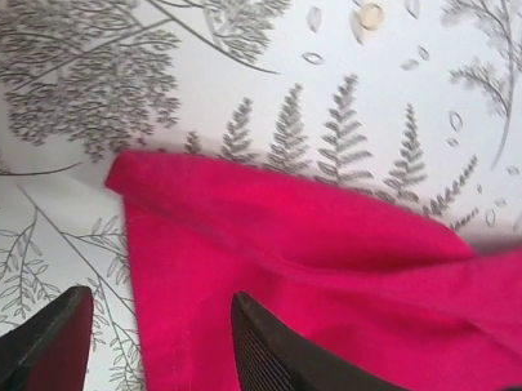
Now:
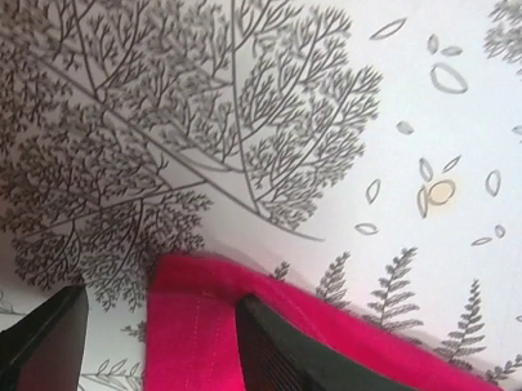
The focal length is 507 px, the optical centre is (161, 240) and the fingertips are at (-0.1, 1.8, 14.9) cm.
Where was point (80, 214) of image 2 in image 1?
[64, 61]
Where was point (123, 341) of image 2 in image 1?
[112, 197]
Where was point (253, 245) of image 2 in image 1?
[218, 82]
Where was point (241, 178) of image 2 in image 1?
[202, 14]
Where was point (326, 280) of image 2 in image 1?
[284, 114]
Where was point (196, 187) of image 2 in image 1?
[164, 25]
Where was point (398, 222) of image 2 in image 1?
[339, 50]
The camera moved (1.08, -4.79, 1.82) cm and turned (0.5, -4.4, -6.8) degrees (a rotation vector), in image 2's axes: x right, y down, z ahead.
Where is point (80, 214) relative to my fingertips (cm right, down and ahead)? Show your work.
Match in image 1: (64, 61)
Lens distortion: small
Without the rotation = (64, 61) rotated by (-0.5, 4.4, 6.8) degrees = (125, 60)
Parallax in y = 60 - 214 = -154 px
Pixels from centre = 60 - 240 = -180 px
Depth = (focal length * move down - pixels from centre * move ahead) / parallax = (507 * (-4.79) - (-180) * 1.82) / (-154) = (-2428.53 - (-327.6)) / (-154) = -2100.93 / (-154) = 13.6 cm
Right of the camera = (x - centre x) * depth / focal length = (80 - 161) * 13.6 / 507 = -2.2 cm
Down from the camera = (y - centre y) * depth / focal length = (214 - 240) * 13.6 / 507 = -0.7 cm
From the fingertips = (right, down, depth) - fingertips = (-2.2, -0.7, 13.6) - (-0.1, 1.8, 14.9) = (-2.1, -2.5, -1.3) cm
Between the fingers? no
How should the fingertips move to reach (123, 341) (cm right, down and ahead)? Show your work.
Match in image 1: (112, 197)
Lens distortion: small
Without the rotation = (112, 197) rotated by (-0.5, 4.4, 6.8) degrees = (156, 198)
Parallax in y = 198 - 341 = -143 px
Pixels from centre = 198 - 240 = -42 px
Depth = (focal length * move down - pixels from centre * move ahead) / parallax = (507 * (-4.79) - (-42) * 1.82) / (-143) = (-2428.53 - (-76.44)) / (-143) = -2352.09 / (-143) = 16.4 cm
Right of the camera = (x - centre x) * depth / focal length = (123 - 161) * 16.4 / 507 = -1.2 cm
Down from the camera = (y - centre y) * depth / focal length = (341 - 240) * 16.4 / 507 = 3.3 cm
From the fingertips = (right, down, depth) - fingertips = (-1.2, 3.3, 16.4) - (-0.1, 1.8, 14.9) = (-1.1, 1.5, 1.5) cm
Between the fingers? no
